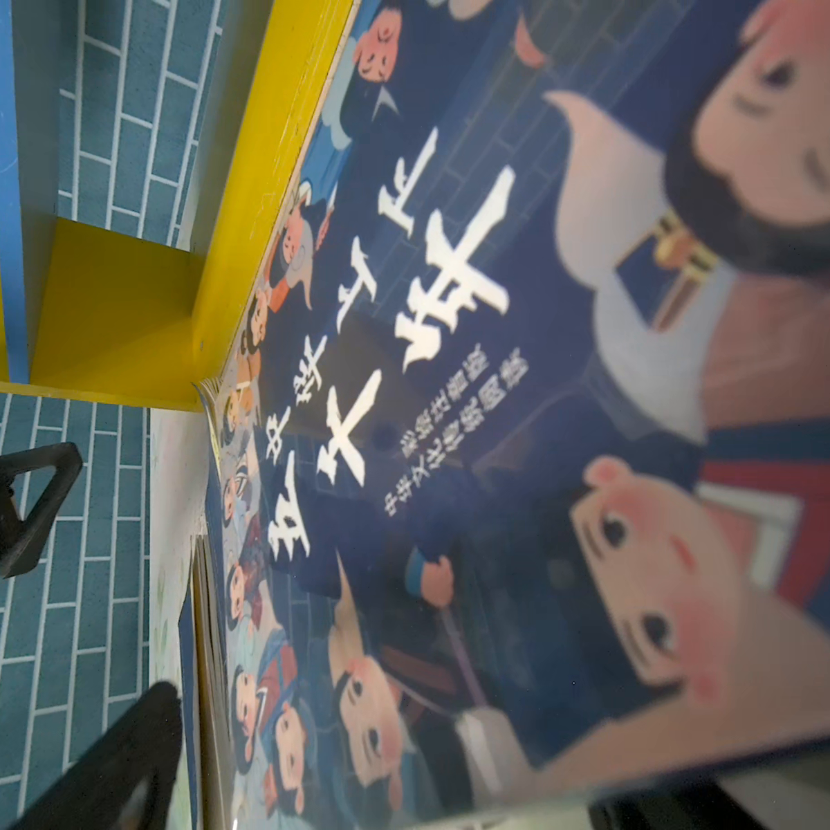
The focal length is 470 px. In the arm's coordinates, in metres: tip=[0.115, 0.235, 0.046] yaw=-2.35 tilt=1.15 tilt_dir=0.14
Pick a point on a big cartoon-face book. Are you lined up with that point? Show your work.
Big cartoon-face book: at (739, 160)
Going straight down, the gripper lands at: (365, 702)
Offset right in the image ≈ 0.066 m
Offset up in the image ≈ 0.072 m
Image right, in the arm's axes = (cos(yaw), sin(yaw)) = (cos(-2.35), sin(-2.35)) = (-0.703, -0.711)
Image up, in the arm's axes = (-sin(yaw), cos(yaw)) = (0.711, -0.703)
Move = offset right × image right + offset up × image up = 0.066 × (-0.703, -0.711) + 0.072 × (0.711, -0.703) = (0.005, -0.098) m
Target = tip + move = (0.115, 0.235) + (0.005, -0.098) = (0.120, 0.137) m
Distance to move = √(0.005² + (-0.098)²) = 0.098 m
Lined up (within 0.02 m)? 0.098 ≥ 0.02, so no
